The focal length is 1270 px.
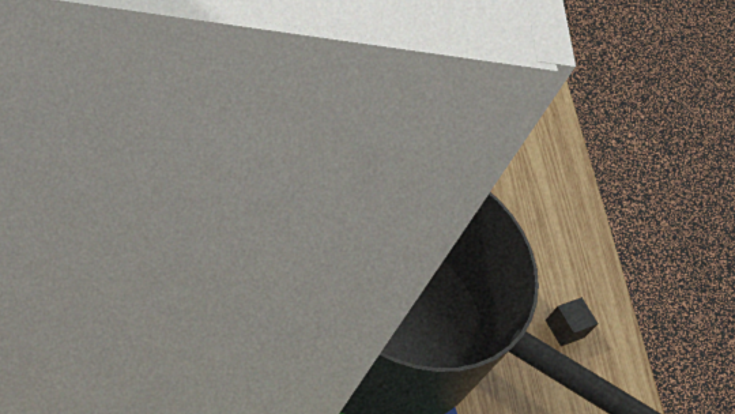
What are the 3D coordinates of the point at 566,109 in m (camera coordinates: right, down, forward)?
(0.207, -0.101, 1.339)

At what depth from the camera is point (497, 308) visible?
112.8 centimetres

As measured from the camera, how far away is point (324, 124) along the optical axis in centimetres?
57.6

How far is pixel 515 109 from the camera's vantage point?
22.66 inches

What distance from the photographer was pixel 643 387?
1.18 m

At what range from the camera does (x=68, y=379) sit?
0.79 m

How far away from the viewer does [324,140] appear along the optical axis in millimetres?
587

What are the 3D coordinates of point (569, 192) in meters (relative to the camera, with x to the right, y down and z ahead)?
(0.199, -0.014, 1.279)

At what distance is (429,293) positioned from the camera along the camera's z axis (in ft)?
3.80

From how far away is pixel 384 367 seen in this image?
992 mm

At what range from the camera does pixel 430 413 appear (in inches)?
42.23

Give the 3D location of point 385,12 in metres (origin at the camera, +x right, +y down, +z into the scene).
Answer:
(0.008, -0.083, 0.543)
